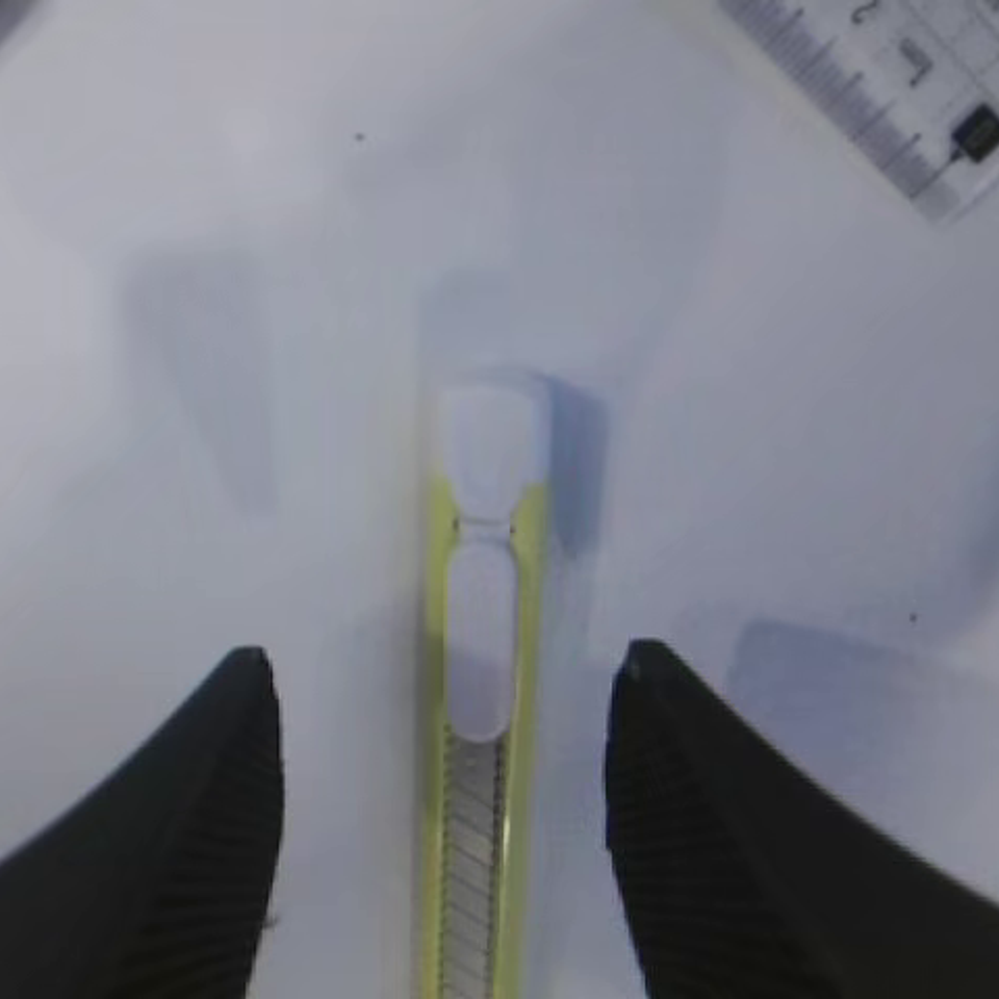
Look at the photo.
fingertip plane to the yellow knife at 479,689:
0.8 cm
